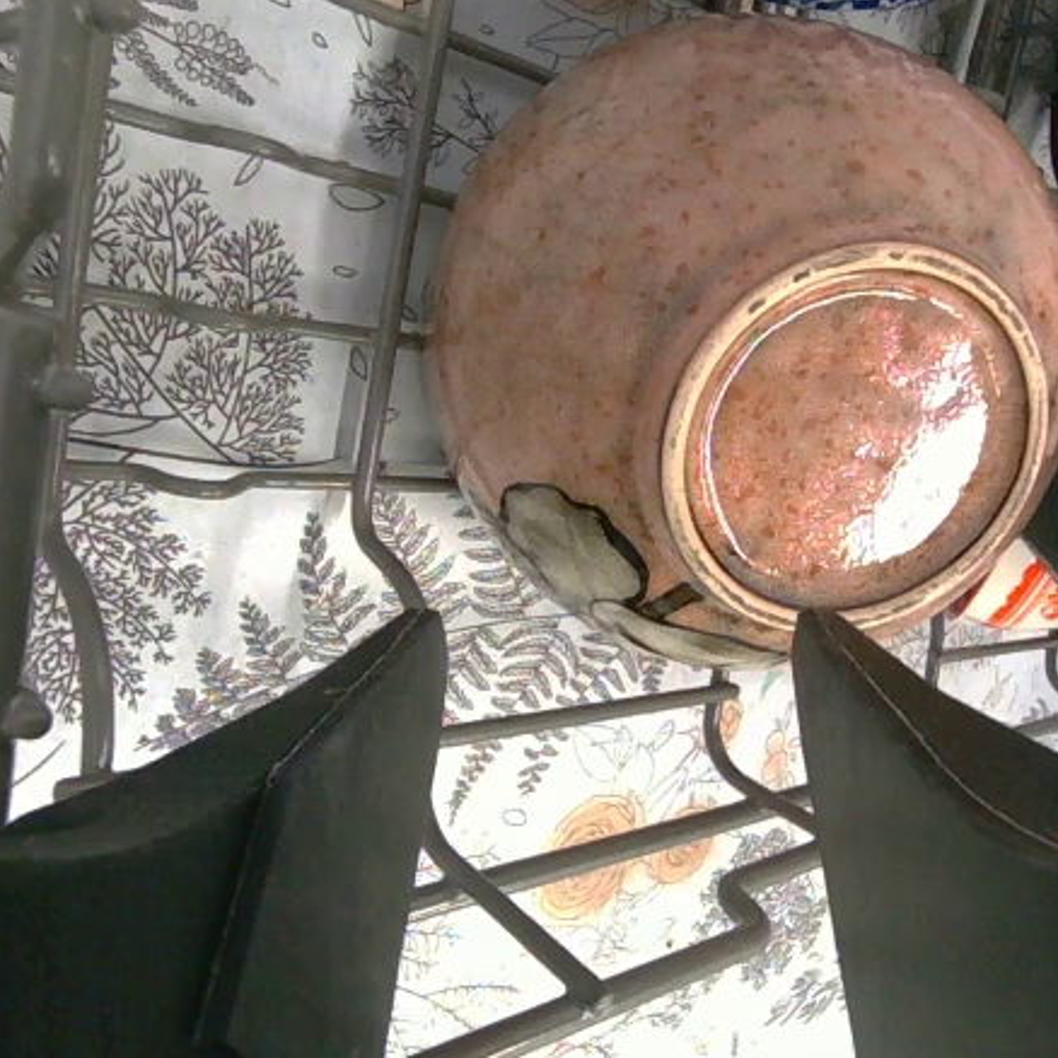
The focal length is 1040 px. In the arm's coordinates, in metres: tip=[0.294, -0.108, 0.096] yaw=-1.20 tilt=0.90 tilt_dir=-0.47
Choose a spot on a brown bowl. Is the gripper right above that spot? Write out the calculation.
Brown bowl: at (757, 327)
Going straight down, the gripper lands at: (342, 486)
Offset right in the picture: about 0.026 m
Offset up in the picture: about 0.039 m
Picture right, in the arm's axes = (cos(yaw), sin(yaw)) = (cos(-1.20), sin(-1.20)) = (0.362, -0.932)
Picture up, in the arm's axes = (-sin(yaw), cos(yaw)) = (0.932, 0.362)
Move = offset right * picture right + offset up * picture up = 0.026 * (0.362, -0.932) + 0.039 * (0.932, 0.362) = (0.046, -0.010) m
New position = tip + move = (0.294, -0.108) + (0.046, -0.010) = (0.340, -0.118) m
Length of the move = sqrt(0.046^2 + (-0.010)^2) = 0.047 m
Lined up (within 0.02 m)? 0.047 >= 0.02, so no
